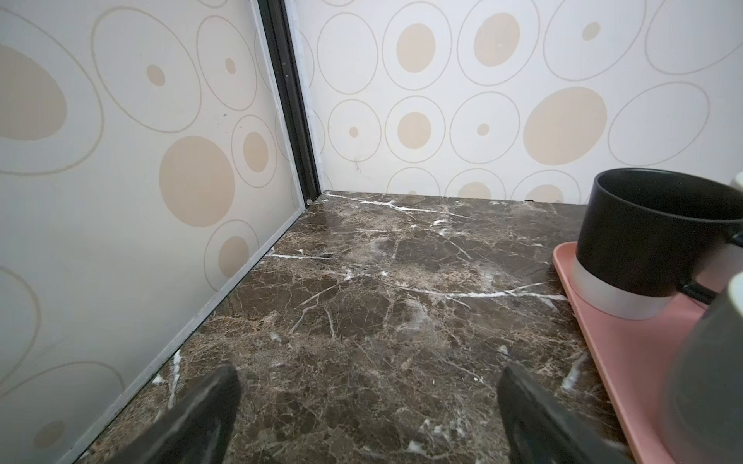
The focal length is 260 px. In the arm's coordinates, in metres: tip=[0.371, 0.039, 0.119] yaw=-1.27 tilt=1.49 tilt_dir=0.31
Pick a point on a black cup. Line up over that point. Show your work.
Black cup: at (652, 236)
Spot straight below the gripper: below the picture
Error right in the picture ≈ 0.202 m
Error up in the picture ≈ 0.102 m
Picture right, in the arm's axes = (cos(yaw), sin(yaw)) = (cos(-1.27), sin(-1.27)) = (0.296, -0.955)
Picture up, in the arm's axes = (-sin(yaw), cos(yaw)) = (0.955, 0.296)
Move = error right × picture right + error up × picture up = 0.202 × (0.296, -0.955) + 0.102 × (0.955, 0.296) = (0.157, -0.163) m
New position = tip + move = (0.371, 0.039) + (0.157, -0.163) = (0.528, -0.124) m
Length of the move = √(0.157² + (-0.163)²) = 0.226 m
Lined up already (within 0.02 m)? 0.226 ≥ 0.02, so no
